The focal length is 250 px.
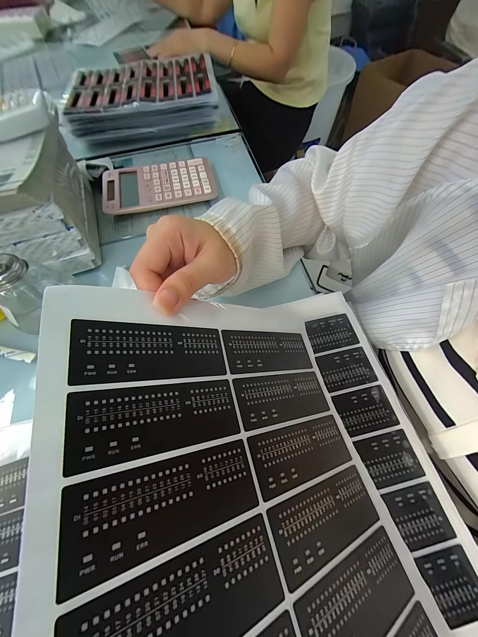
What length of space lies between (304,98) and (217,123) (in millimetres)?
542

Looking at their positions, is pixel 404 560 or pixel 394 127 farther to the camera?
pixel 394 127

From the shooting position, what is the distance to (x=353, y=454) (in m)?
0.20

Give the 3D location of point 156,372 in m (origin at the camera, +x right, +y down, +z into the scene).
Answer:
(-0.049, 0.032, 0.149)

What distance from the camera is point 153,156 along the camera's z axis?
48.0 centimetres

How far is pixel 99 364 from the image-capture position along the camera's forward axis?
0.438 feet

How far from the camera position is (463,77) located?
176 millimetres

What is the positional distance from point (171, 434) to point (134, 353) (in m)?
0.05

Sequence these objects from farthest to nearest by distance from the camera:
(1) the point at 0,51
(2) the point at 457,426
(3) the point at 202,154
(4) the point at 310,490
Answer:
(1) the point at 0,51 → (3) the point at 202,154 → (2) the point at 457,426 → (4) the point at 310,490

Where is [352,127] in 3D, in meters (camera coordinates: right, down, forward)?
(0.610, -1.026, 1.343)

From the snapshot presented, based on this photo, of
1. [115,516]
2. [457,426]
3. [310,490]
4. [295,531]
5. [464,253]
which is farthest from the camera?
[457,426]

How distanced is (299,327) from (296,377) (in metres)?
0.06

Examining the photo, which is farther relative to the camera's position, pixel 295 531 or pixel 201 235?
pixel 201 235

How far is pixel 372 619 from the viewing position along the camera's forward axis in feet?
0.46

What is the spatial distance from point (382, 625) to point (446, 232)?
10.25 inches

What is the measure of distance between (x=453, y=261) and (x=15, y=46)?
4.486 feet

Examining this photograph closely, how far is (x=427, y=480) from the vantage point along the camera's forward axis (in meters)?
0.20

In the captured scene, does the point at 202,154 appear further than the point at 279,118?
No

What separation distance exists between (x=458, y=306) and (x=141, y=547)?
23.8 cm

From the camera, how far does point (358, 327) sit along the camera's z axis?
10.32 inches

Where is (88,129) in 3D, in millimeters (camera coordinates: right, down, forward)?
(-271, -341, 451)

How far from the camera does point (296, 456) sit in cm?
17.4

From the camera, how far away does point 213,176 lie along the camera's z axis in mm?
412
